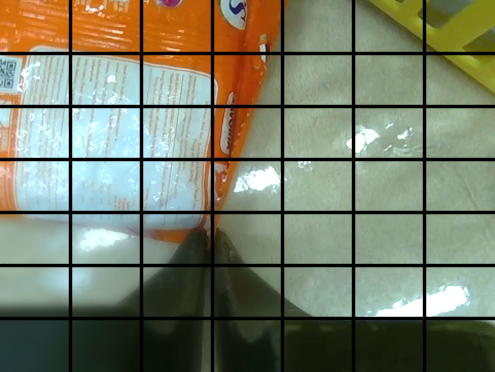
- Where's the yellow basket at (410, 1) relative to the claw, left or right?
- right
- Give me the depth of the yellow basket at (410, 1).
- ~12.9 centimetres
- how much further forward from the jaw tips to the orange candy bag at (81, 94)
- ~2.4 centimetres
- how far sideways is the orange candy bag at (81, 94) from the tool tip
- left 4.0 centimetres
